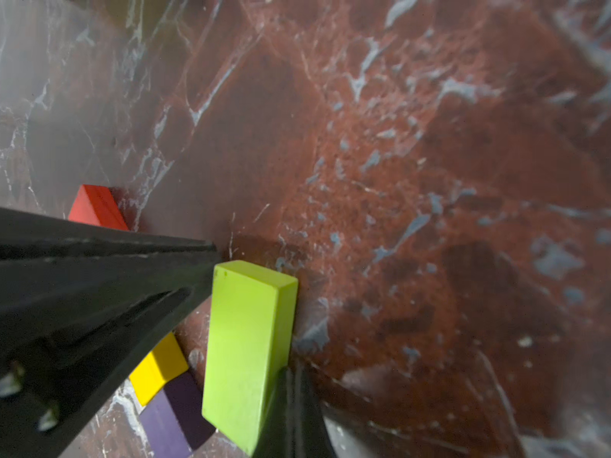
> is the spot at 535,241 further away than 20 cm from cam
no
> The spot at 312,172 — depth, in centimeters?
9.3
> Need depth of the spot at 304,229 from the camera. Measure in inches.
3.7
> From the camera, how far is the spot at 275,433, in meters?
0.064
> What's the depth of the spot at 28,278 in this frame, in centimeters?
5.9
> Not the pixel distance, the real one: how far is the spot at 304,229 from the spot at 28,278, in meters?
0.077
